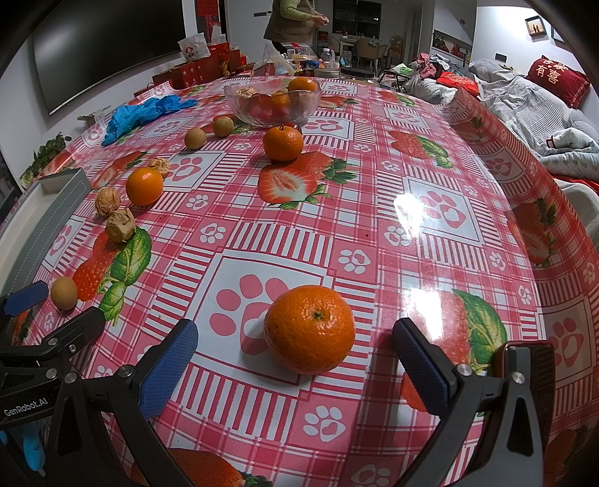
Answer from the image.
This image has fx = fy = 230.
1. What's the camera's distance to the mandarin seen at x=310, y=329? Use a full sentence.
The z-distance from the camera to the mandarin seen at x=310, y=329 is 3.2 inches.
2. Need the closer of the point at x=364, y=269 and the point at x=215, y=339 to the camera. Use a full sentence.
The nearer to the camera, of the point at x=364, y=269 and the point at x=215, y=339, is the point at x=215, y=339.
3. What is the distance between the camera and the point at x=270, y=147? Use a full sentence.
Relative to the camera, the point at x=270, y=147 sits at a depth of 7.5 inches.
